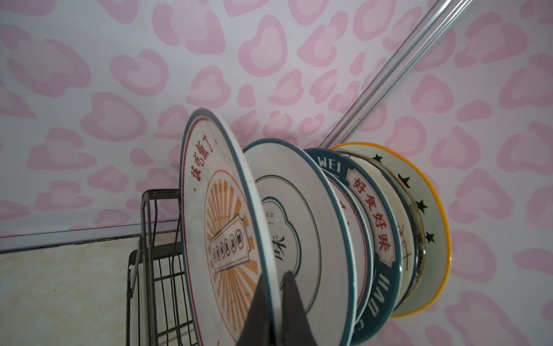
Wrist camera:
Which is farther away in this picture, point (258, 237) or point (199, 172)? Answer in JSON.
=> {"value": "point (199, 172)"}
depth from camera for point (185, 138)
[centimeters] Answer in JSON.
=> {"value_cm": 18.6}
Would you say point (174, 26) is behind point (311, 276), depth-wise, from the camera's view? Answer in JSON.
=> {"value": true}
